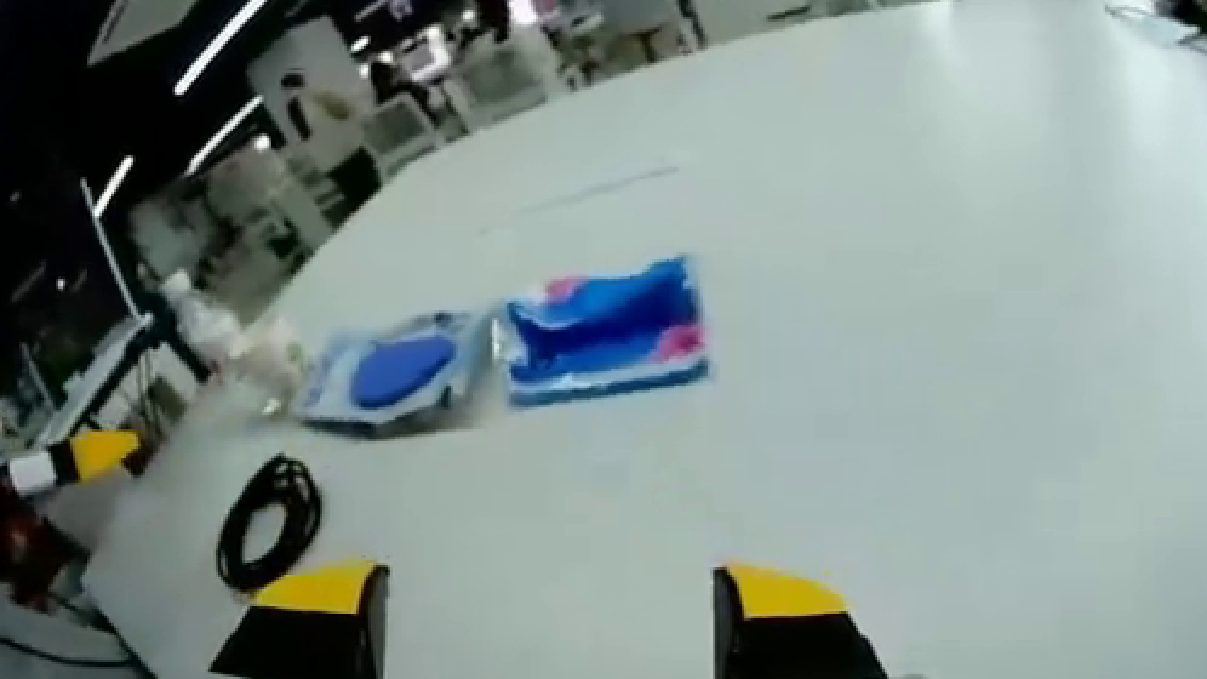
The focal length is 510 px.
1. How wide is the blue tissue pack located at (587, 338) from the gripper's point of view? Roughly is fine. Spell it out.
thirteen centimetres
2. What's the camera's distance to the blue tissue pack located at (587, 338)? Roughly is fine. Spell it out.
thirty-two centimetres
